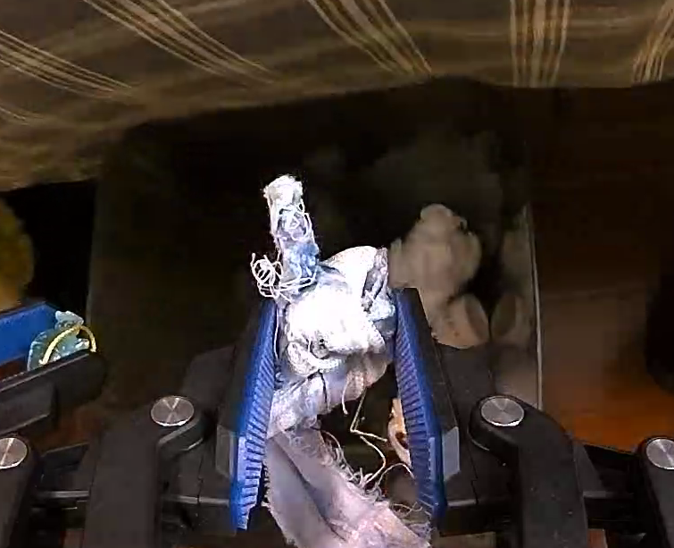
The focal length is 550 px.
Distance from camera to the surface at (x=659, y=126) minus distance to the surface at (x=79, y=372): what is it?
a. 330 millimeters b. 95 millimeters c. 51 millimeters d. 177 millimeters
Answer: d. 177 millimeters
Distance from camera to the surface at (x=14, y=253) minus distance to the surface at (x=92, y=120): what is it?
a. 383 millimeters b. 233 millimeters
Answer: b. 233 millimeters
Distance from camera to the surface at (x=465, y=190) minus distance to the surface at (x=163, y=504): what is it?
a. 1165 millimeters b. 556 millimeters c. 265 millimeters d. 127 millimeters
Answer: c. 265 millimeters
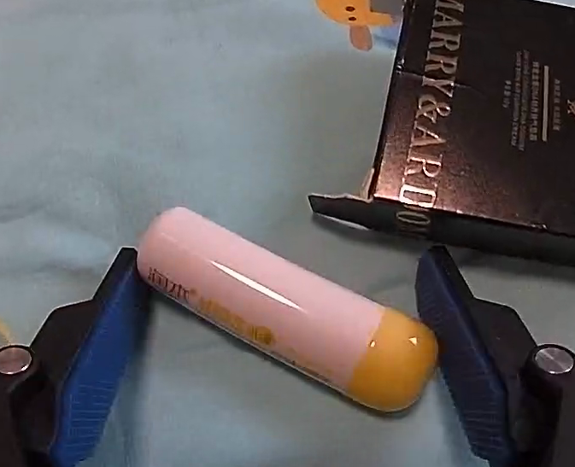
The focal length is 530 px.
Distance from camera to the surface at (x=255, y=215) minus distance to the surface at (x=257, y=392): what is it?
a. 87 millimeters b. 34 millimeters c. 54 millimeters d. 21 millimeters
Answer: d. 21 millimeters
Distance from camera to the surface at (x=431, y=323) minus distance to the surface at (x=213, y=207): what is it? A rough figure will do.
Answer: -22 millimeters
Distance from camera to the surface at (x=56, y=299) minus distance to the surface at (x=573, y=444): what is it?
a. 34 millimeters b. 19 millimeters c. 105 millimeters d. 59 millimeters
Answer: d. 59 millimeters
